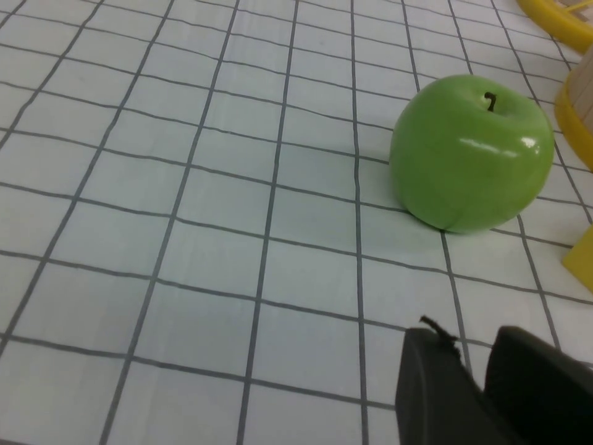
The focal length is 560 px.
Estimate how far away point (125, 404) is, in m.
0.206
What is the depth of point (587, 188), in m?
0.358
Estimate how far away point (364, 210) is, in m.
0.303
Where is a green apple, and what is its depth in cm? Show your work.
Pixel: (473, 139)
Endpoints: (397, 120), (539, 191)
Span in the image = √((539 - 397)² + (191 - 120)²) = 159 px
Actual span ≈ 7.6 cm
Distance from the camera = focal length · actual span / span in the image = 560 · 7.6 / 159 = 26.8 cm
